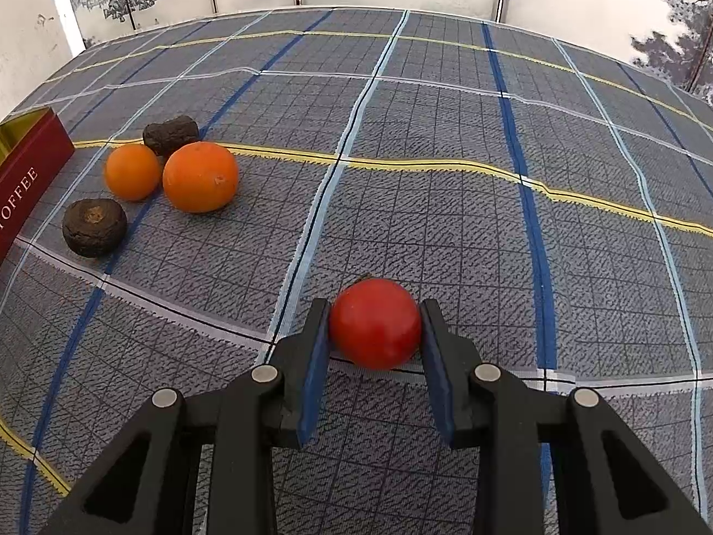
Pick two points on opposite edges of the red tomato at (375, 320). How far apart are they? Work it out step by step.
Physical span ≈ 3.0 cm
Edges: (375, 278), (375, 369)
Span in the image = 369 - 278 = 91 px
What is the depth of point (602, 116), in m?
0.23
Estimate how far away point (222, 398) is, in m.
0.06
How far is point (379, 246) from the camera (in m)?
0.15
